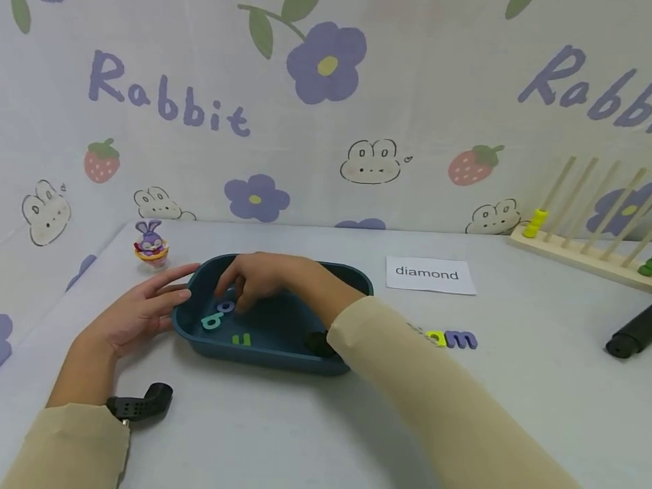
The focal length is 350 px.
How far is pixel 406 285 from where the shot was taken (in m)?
0.563

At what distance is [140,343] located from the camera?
435 millimetres

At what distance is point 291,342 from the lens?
1.367ft

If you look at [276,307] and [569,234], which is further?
[569,234]

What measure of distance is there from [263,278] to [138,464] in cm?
24.1

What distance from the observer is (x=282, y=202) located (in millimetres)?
646

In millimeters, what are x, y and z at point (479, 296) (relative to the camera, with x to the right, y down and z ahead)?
(226, 86, 550)

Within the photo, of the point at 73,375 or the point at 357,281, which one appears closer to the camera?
the point at 73,375

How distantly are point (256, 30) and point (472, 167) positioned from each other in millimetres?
388

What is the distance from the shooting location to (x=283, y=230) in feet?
2.230

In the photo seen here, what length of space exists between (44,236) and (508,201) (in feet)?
2.390

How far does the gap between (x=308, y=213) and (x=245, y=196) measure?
0.123m

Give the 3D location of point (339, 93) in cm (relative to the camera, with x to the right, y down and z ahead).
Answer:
(1.9, -23.6, 50.2)

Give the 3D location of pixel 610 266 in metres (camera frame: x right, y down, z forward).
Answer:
(0.444, 0.038, 0.598)

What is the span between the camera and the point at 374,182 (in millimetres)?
606

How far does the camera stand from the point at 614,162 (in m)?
0.535

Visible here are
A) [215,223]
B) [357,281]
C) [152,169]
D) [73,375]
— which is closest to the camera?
[73,375]

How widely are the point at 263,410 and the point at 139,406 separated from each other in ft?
0.429

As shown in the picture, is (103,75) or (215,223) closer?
(103,75)

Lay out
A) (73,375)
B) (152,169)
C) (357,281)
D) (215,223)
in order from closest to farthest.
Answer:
(73,375), (357,281), (152,169), (215,223)

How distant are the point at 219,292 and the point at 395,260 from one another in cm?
29.8

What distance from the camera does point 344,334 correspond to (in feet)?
1.056

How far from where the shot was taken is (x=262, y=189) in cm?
62.8
